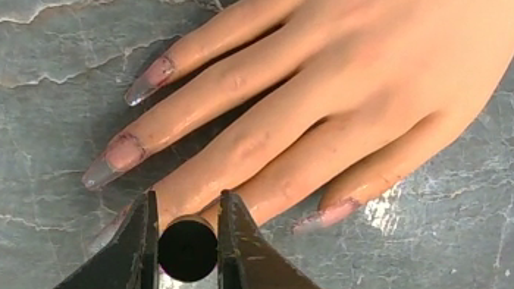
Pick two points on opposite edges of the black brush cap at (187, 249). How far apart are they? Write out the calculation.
Physical size ≈ 1.7 cm
Edges: (187, 219), (187, 282)
Apparent size = 282 − 219 = 63 px
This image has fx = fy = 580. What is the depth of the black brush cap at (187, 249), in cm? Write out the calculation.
Distance = focal length × physical size ÷ apparent size = 580 × 1.7 ÷ 63 = 15.7 cm
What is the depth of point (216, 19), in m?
0.19
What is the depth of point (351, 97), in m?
0.19
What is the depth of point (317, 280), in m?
0.23
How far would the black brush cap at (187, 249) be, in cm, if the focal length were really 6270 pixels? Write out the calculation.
Distance = focal length × physical size ÷ apparent size = 6270 × 1.7 ÷ 63 = 169.2 cm
